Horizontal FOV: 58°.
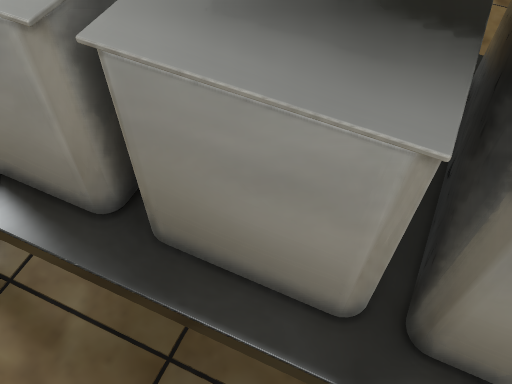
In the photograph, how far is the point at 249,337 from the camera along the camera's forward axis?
46.6cm

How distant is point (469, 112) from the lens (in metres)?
0.581

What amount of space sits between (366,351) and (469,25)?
30.8 cm

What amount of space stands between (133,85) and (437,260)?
0.302 metres

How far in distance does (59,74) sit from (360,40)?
245 mm

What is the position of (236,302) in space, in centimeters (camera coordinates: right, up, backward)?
(-2.1, -11.6, -48.8)

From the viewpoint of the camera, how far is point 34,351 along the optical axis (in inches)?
27.59

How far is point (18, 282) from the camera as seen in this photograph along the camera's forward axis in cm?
76.9

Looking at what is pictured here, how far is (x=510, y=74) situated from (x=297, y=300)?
0.295m

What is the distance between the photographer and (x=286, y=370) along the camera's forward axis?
0.468 m

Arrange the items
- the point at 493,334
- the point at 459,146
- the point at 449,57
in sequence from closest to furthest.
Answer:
the point at 449,57
the point at 493,334
the point at 459,146

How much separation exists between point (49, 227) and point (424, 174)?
0.429 metres

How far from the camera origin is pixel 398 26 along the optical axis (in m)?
0.335

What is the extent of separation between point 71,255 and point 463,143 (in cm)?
46.2

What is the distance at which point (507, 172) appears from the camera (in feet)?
0.973

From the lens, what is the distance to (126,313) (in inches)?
29.09

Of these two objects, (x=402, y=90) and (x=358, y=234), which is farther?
(x=358, y=234)

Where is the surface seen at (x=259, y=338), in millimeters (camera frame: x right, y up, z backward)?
(4, -147, -466)

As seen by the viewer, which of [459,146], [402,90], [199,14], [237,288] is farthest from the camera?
[459,146]

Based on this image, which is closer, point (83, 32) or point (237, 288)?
point (83, 32)

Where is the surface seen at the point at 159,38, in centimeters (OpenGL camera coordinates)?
(-6.7, 10.6, -32.2)

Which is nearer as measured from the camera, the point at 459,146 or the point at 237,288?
the point at 237,288

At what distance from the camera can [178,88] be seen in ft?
1.036
